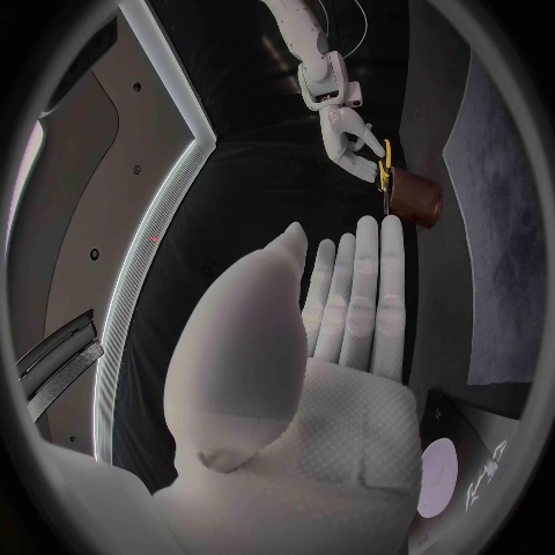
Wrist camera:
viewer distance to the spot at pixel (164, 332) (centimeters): 89.7
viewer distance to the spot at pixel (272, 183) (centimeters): 95.6
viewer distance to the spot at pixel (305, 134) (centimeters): 100.9
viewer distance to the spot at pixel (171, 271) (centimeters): 103.6
